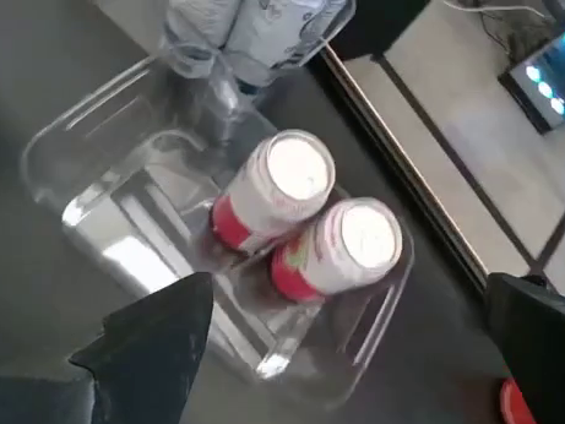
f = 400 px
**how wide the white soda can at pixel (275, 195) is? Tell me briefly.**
Approximately 0.060 m.

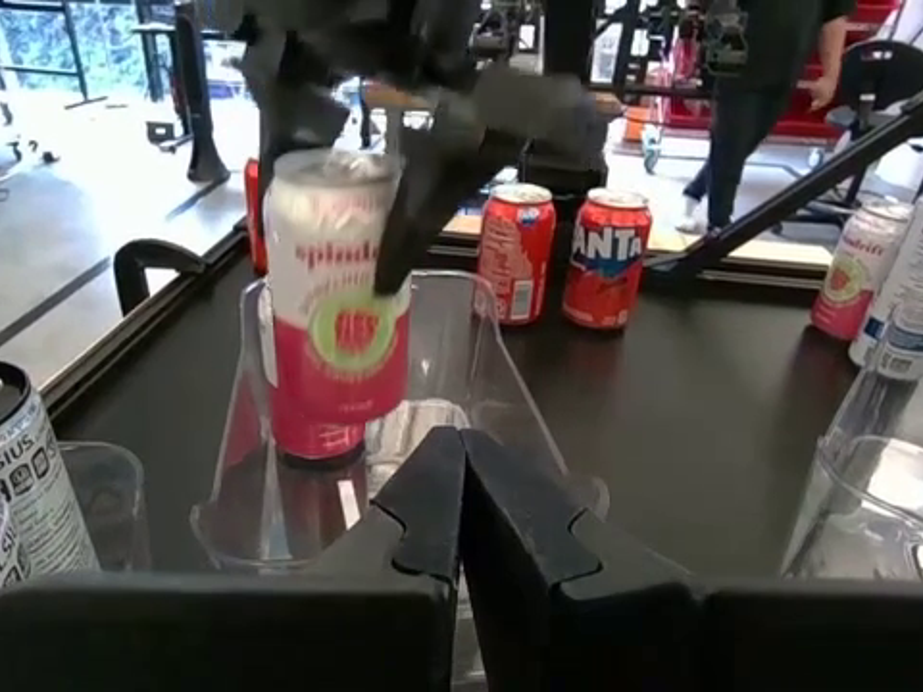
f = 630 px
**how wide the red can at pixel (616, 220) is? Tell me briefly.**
Approximately 0.064 m.

